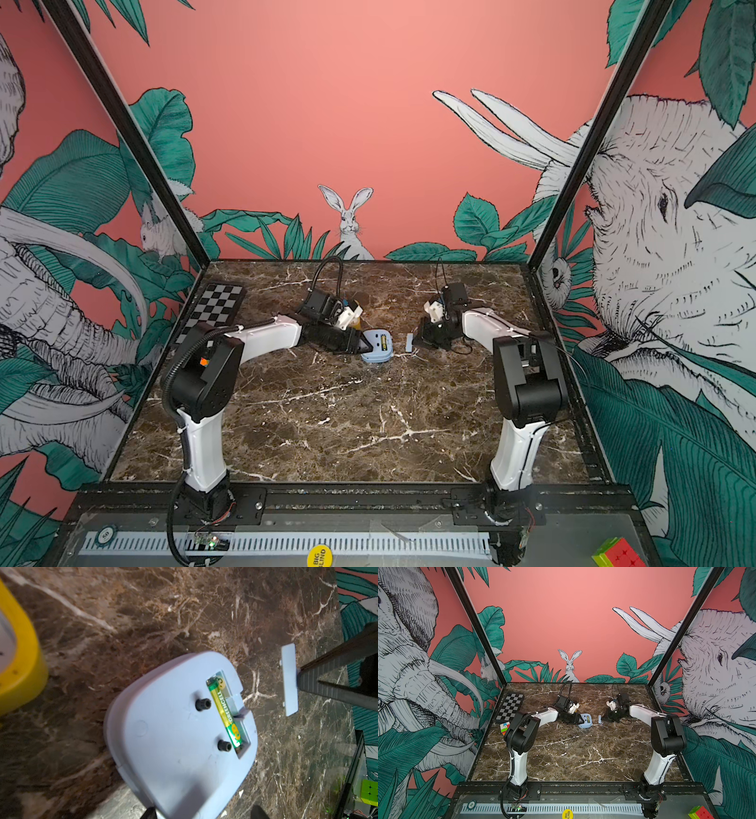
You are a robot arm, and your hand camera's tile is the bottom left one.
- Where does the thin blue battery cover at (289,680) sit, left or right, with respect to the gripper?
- right
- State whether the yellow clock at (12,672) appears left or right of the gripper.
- left
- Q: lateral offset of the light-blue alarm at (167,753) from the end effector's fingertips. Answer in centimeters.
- 1.8 centimeters to the left
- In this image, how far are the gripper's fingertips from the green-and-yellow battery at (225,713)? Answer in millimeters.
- 59 millimeters
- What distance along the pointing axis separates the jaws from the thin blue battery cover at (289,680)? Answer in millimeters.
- 87 millimeters
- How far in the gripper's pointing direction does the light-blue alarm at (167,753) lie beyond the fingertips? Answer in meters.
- 0.009 meters
